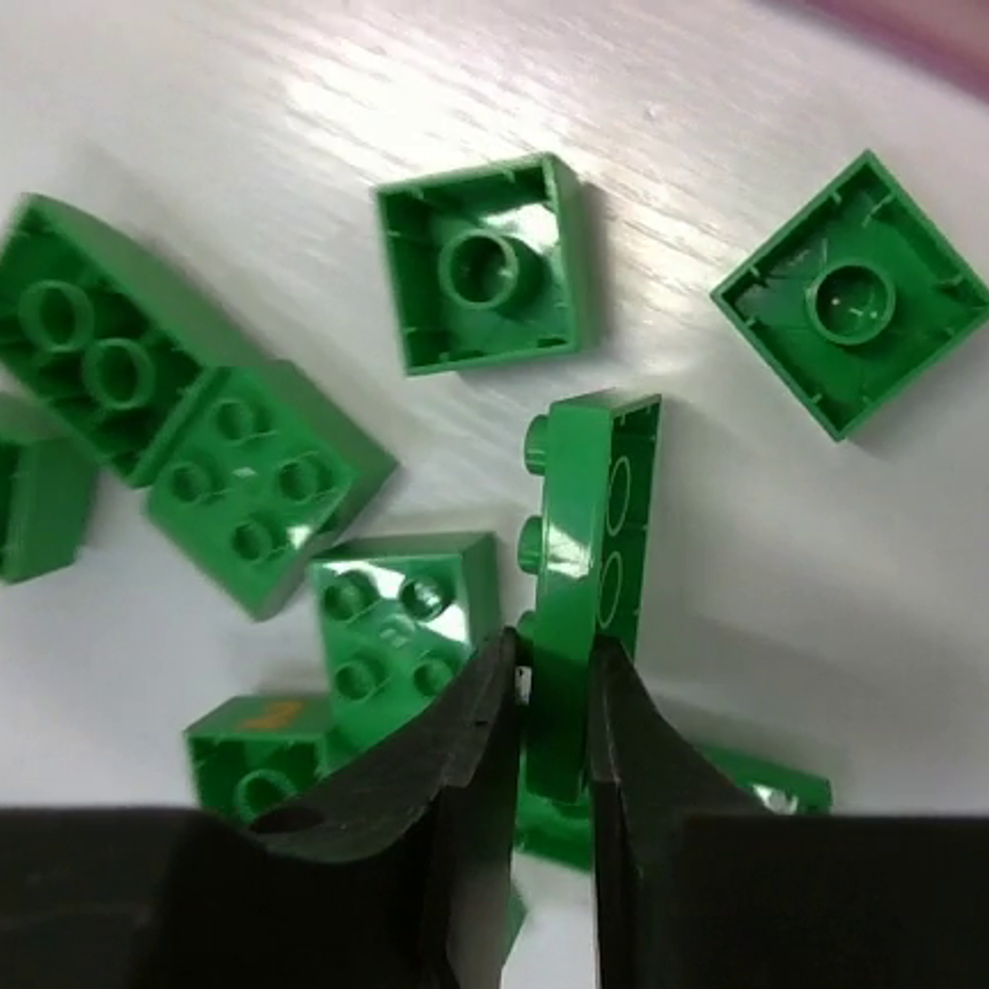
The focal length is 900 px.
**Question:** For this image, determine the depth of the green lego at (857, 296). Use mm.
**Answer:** ~142 mm

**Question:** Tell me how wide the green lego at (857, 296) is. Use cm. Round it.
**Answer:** ~3 cm

